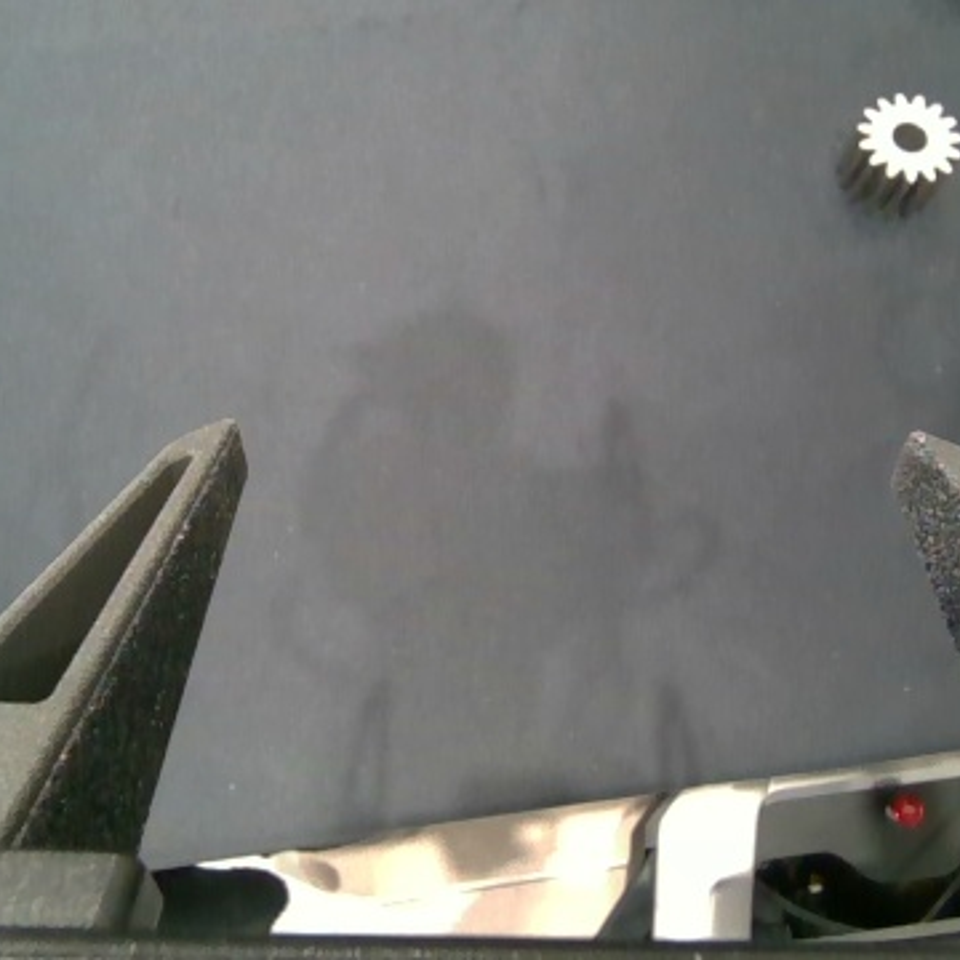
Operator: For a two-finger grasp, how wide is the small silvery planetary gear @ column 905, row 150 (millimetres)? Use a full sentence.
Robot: The real width of the small silvery planetary gear @ column 905, row 150 is roughly 39 mm.
